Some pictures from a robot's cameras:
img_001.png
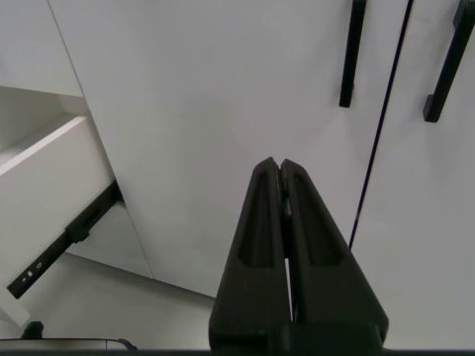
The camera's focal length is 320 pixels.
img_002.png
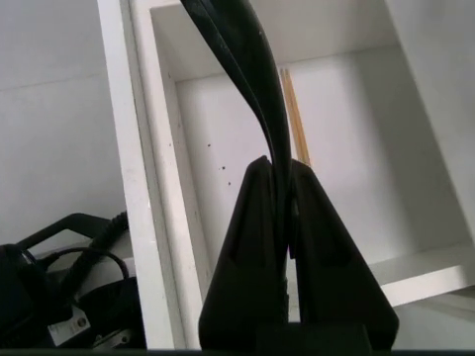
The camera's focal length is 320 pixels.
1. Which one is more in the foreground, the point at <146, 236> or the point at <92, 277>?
The point at <146, 236>.
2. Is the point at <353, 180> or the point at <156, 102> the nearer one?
The point at <156, 102>.
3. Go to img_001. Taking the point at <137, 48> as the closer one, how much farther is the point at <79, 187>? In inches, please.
5.2 in.
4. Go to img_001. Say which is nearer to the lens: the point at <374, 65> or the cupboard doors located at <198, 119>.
The point at <374, 65>.
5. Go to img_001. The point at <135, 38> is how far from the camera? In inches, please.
15.0 in.
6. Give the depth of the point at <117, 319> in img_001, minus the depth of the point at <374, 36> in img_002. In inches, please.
13.1 in.
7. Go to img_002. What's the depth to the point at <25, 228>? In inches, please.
30.4 in.
